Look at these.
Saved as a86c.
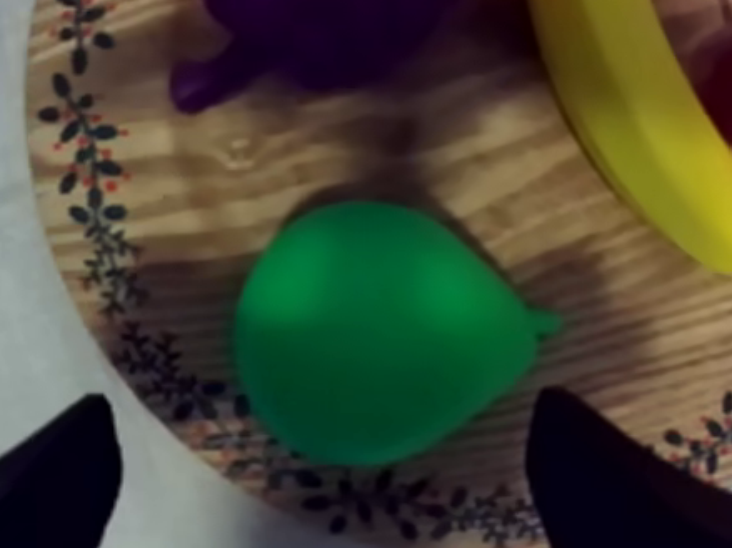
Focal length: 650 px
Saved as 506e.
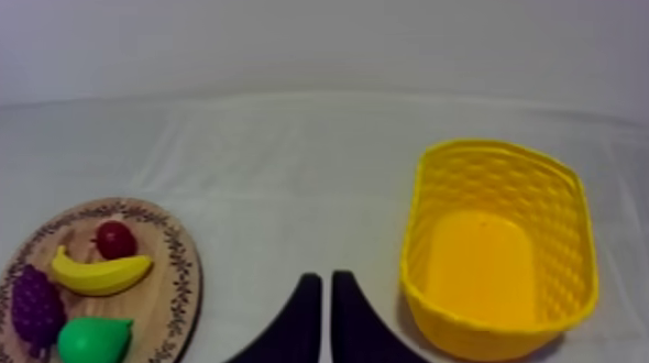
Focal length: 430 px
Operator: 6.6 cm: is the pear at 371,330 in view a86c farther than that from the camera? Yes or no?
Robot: yes
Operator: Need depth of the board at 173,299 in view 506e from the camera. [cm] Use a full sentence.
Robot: From the lens, the board at 173,299 in view 506e is about 41.7 cm away.
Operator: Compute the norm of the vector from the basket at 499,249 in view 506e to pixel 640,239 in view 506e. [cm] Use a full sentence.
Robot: The vector from the basket at 499,249 in view 506e to pixel 640,239 in view 506e has a length of 21.5 cm.
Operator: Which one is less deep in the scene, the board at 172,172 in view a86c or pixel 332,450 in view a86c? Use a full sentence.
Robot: Of the board at 172,172 in view a86c and pixel 332,450 in view a86c, nearest the camera position is pixel 332,450 in view a86c.
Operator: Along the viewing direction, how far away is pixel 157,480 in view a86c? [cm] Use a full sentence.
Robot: The depth at pixel 157,480 in view a86c is 20.4 cm.
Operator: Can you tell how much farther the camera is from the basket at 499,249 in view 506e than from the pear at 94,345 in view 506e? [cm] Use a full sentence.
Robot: The depth of the basket at 499,249 in view 506e minus the depth of the pear at 94,345 in view 506e comes out to 11.2 cm.
